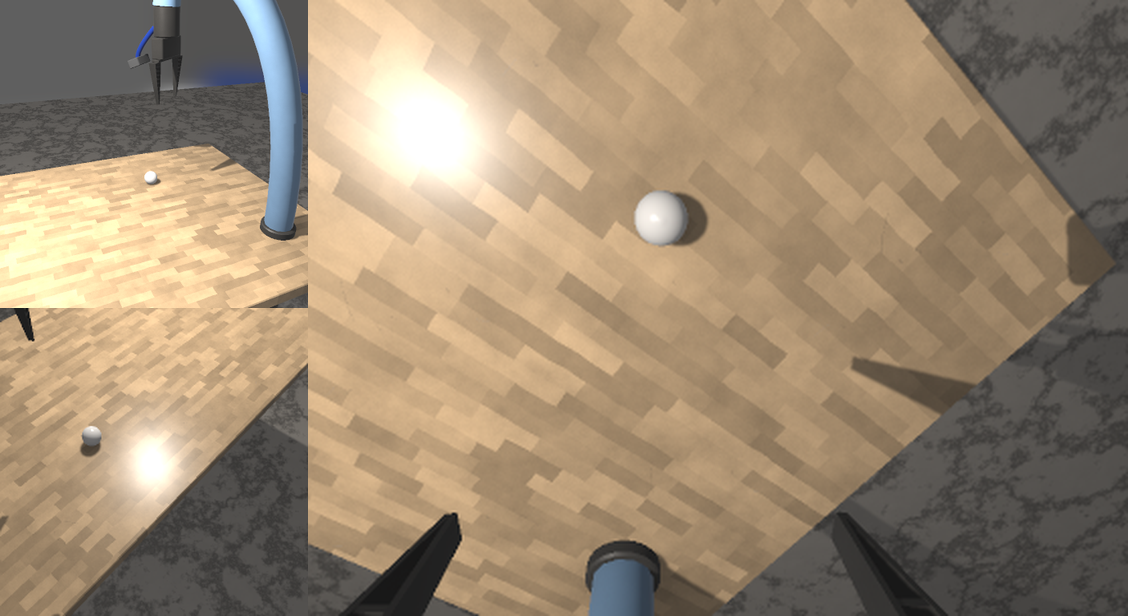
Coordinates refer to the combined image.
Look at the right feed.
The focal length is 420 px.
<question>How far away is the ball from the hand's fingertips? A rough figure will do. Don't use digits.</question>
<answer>twenty-six centimetres</answer>
